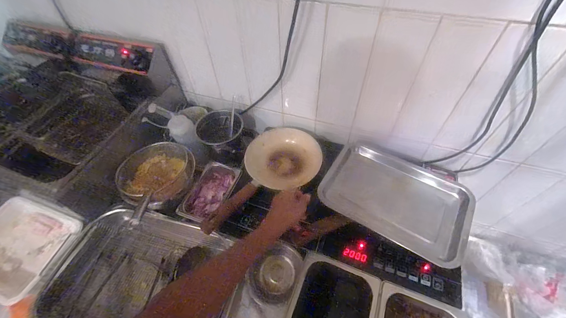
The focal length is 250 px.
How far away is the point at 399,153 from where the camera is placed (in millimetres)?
710

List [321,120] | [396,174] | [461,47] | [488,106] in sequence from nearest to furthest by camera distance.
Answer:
[461,47] → [488,106] → [396,174] → [321,120]

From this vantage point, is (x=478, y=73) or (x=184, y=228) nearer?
(x=478, y=73)

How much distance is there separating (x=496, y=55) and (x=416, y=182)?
29.5cm

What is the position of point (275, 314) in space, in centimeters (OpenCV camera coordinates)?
(-1.6, 33.8, 54.7)

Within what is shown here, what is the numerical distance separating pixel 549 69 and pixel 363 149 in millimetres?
362

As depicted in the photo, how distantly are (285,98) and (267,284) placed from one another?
476 mm

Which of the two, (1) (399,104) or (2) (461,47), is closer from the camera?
(2) (461,47)

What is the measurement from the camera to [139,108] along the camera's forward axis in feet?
2.52

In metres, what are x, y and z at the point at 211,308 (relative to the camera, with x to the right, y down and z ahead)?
(-0.141, 0.296, 0.499)

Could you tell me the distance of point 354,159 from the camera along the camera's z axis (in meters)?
0.64

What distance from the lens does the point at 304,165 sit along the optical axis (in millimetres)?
690

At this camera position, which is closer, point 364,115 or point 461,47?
point 461,47

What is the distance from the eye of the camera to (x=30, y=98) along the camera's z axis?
94.9 centimetres

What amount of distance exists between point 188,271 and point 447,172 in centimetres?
69.4

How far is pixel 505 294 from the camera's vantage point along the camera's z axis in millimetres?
749

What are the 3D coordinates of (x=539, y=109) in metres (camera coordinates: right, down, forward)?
(0.506, -0.099, 0.496)

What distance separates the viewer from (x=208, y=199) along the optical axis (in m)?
0.69

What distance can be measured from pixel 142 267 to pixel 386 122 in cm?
71.7

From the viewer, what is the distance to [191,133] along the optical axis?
73.7 centimetres

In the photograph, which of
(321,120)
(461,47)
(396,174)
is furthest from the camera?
(321,120)

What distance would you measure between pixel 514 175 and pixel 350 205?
433mm

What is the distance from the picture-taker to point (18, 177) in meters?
0.80
